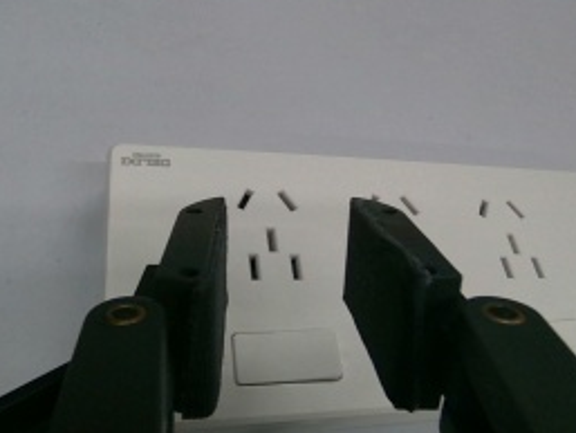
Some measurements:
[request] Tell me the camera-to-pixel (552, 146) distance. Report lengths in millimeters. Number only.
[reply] 253
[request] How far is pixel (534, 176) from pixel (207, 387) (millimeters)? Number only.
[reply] 168
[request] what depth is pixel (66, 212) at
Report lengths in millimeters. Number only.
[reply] 164
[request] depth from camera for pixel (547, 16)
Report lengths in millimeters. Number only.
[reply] 316
